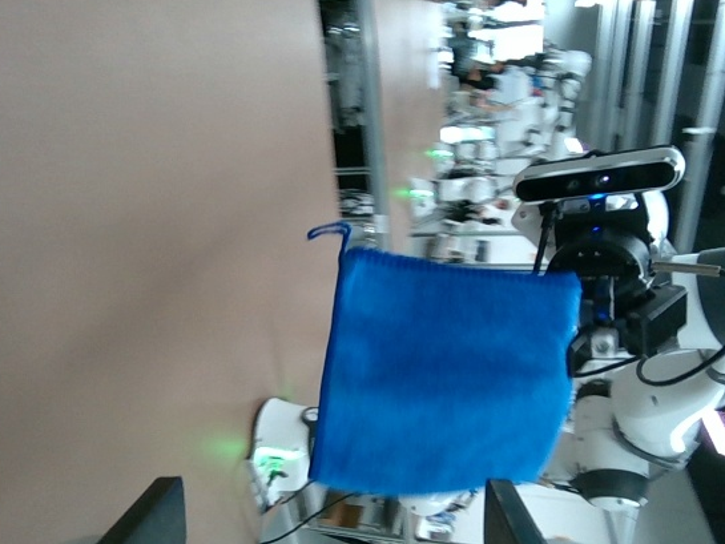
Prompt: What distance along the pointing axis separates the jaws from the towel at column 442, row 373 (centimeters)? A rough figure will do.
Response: 15 cm.

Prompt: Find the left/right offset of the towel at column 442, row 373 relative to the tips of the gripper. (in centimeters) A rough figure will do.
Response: 6 cm to the right.

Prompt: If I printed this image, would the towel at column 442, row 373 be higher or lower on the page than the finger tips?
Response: Higher.

